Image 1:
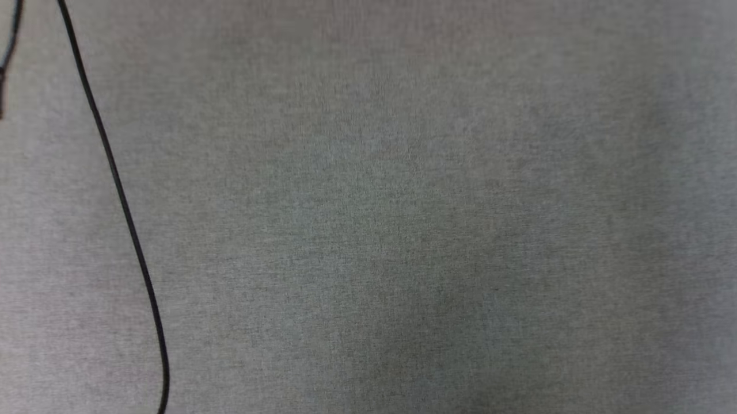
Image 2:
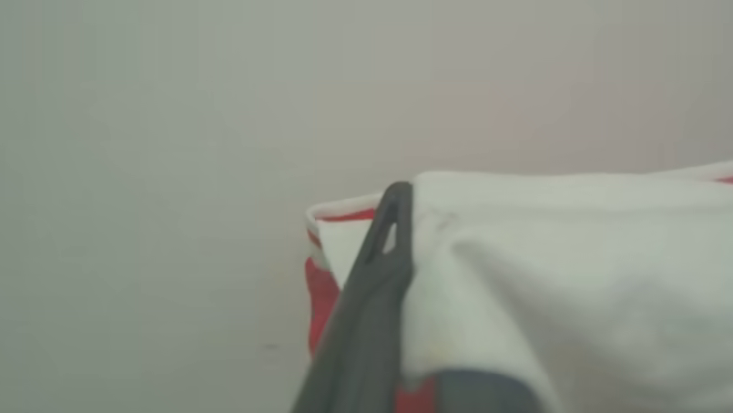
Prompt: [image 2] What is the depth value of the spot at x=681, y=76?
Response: Depth: 0.290 m.

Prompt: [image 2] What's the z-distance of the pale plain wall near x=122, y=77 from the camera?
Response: Maybe 0.311 m.

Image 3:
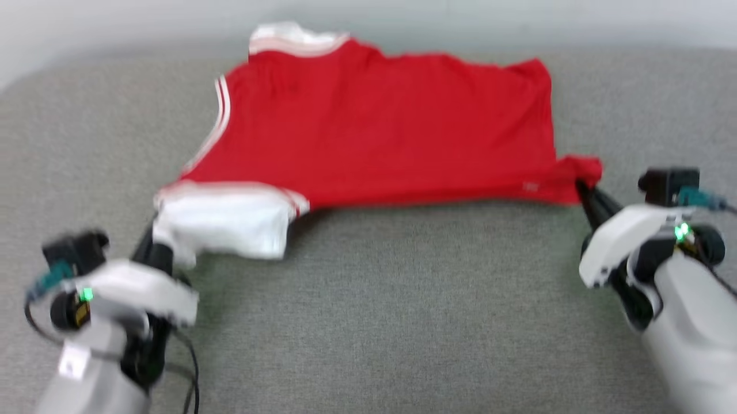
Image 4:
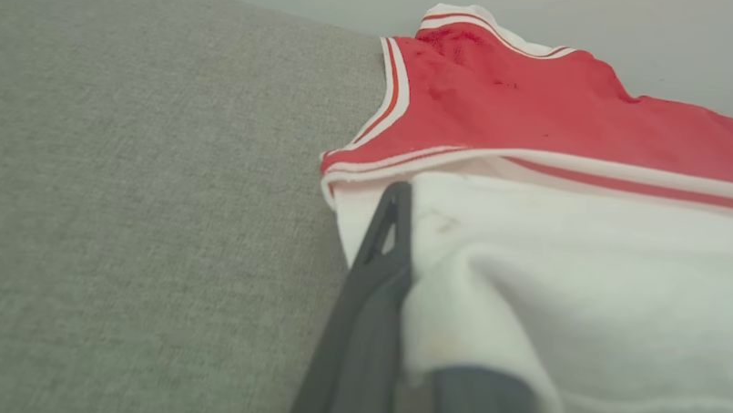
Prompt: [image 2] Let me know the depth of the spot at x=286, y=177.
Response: Somewhere near 0.328 m.

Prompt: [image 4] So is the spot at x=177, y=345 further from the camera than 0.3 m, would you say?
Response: No

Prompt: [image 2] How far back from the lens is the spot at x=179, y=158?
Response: That's 0.328 m.

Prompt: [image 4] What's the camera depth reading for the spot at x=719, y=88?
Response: Close to 0.497 m.

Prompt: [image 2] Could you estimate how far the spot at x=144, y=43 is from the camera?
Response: Its depth is about 0.303 m.

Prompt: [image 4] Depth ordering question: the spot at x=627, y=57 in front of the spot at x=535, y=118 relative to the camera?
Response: No

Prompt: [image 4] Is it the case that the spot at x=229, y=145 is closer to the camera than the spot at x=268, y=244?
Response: No

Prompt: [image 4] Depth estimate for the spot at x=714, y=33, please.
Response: I'd say 0.447 m.

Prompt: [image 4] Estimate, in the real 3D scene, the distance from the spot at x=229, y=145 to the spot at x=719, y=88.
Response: approx 0.593 m

